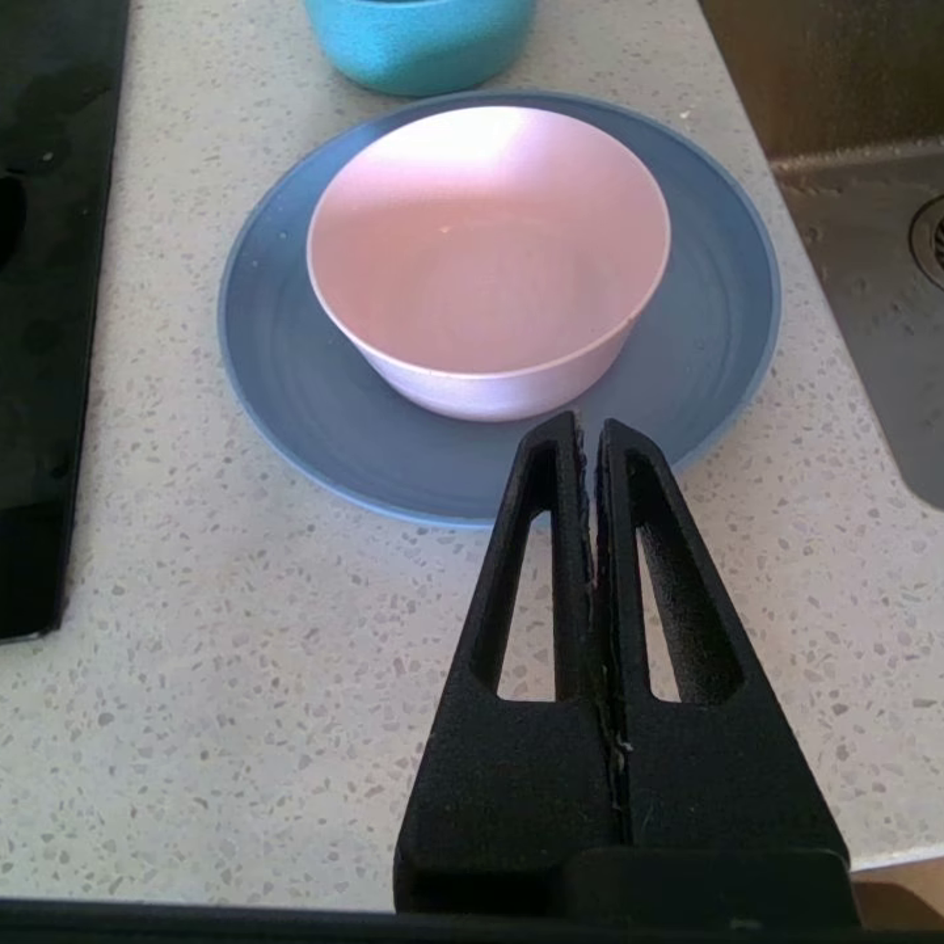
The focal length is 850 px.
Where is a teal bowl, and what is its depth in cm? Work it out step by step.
Location: (416, 47)
Edge pixels: (321, 48), (521, 48)
Size in the image = 521 - 321 = 200 px
Actual size ≈ 8.6 cm
Distance from the camera = focal length * actual size / size in the image = 850 * 8.6 / 200 = 36.5 cm
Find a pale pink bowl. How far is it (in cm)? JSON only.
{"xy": [491, 218], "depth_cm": 30.7}
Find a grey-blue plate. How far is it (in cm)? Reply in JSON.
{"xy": [416, 463], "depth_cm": 26.6}
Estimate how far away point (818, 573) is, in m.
0.261
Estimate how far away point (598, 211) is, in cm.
28.9
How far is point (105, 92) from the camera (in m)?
0.386
